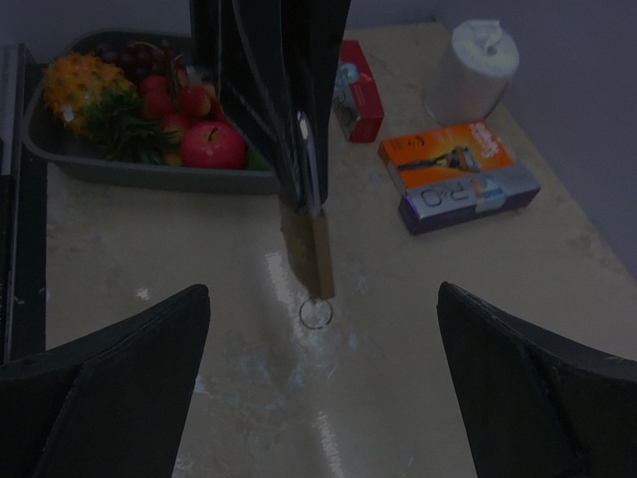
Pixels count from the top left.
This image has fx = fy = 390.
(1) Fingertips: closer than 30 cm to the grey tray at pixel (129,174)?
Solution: no
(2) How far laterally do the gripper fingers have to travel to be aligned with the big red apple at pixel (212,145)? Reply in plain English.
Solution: Around 13.4 cm to the left.
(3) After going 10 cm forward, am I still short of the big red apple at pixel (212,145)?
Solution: yes
